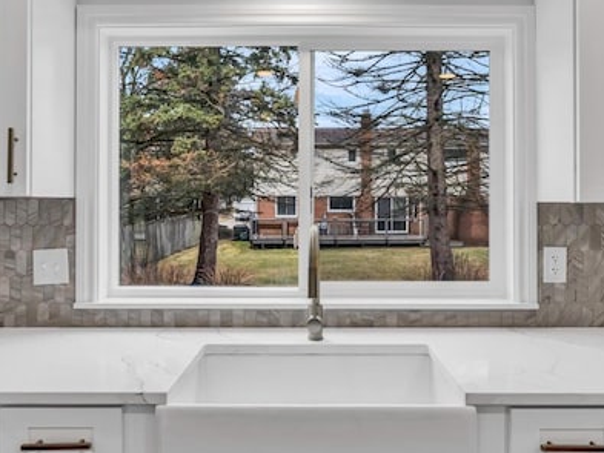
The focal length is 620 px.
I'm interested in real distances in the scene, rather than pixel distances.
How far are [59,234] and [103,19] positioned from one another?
27.8 inches

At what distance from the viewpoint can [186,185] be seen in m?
2.13

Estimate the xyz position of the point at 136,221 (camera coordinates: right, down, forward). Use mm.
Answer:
(-567, -18, 2148)

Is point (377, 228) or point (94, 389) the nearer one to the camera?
point (94, 389)

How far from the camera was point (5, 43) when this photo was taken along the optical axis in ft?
5.50

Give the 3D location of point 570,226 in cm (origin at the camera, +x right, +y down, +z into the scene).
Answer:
(87, 0, 199)

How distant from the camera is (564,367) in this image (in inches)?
59.4

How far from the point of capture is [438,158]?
6.91 feet

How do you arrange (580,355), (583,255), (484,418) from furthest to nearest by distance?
(583,255), (580,355), (484,418)

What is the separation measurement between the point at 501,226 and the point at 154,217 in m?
1.18

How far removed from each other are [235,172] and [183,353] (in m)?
0.68

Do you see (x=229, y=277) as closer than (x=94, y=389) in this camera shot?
No

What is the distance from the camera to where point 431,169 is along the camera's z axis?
2.11m

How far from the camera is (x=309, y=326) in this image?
5.98ft

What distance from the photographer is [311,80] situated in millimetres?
2073

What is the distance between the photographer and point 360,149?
211 cm

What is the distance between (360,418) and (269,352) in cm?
52

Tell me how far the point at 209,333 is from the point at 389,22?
1.13 m

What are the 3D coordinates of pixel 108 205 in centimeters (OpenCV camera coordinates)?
(-65, -7, 211)

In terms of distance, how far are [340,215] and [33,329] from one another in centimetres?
105

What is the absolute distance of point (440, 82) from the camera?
2.09 meters

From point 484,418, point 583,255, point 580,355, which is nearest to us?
point 484,418

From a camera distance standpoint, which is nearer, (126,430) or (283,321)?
(126,430)
